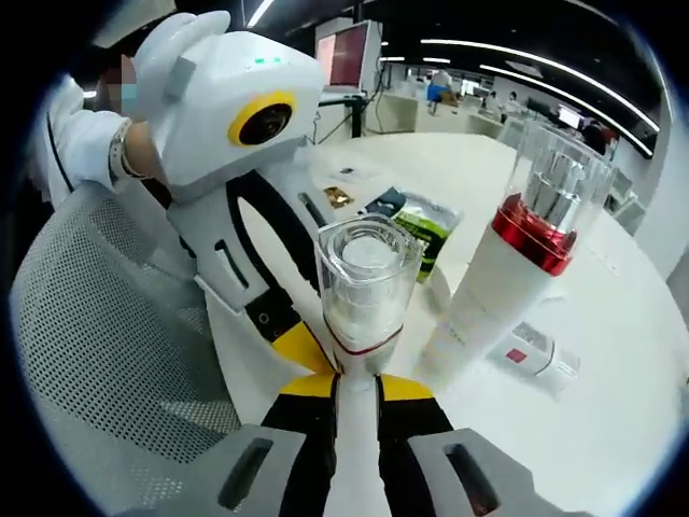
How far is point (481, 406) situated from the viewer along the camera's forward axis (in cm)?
13.1

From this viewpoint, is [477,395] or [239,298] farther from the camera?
[477,395]

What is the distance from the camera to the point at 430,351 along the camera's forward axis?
148 mm

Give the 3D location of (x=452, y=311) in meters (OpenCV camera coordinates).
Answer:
(0.054, 0.024, 0.121)

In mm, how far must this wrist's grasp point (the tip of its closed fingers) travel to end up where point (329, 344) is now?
54

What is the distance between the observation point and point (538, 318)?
0.18m

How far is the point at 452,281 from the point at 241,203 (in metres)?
0.33

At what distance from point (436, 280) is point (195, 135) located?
0.640 feet

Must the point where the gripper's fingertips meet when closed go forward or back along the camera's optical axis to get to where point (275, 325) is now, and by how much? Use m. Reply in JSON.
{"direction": "back", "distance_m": 0.021}

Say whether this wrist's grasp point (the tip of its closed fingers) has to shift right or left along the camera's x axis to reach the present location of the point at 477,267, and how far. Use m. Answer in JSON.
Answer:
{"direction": "right", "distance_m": 0.043}

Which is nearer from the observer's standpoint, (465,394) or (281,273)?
(465,394)

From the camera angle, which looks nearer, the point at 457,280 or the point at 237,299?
the point at 237,299

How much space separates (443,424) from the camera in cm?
6.3

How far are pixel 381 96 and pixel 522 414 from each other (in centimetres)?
397.2

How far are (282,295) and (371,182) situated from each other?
306 mm

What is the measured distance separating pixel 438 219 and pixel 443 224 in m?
0.01

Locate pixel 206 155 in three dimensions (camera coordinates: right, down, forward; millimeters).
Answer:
(-56, -42, 62)

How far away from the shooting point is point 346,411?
0.440 feet

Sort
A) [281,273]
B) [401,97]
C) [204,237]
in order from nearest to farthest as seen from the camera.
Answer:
1. [204,237]
2. [281,273]
3. [401,97]

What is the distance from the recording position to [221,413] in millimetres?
120

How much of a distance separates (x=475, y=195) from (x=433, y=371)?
13.08 inches

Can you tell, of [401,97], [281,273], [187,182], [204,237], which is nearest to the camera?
[187,182]

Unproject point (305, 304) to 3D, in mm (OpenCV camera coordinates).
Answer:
(-47, 31, 196)

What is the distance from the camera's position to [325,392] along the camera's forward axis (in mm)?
86

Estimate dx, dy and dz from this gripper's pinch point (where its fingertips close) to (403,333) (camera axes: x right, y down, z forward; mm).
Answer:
(25, -3, 50)

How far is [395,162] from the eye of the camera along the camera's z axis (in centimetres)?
44.3

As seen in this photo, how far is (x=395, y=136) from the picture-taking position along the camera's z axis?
0.62 m
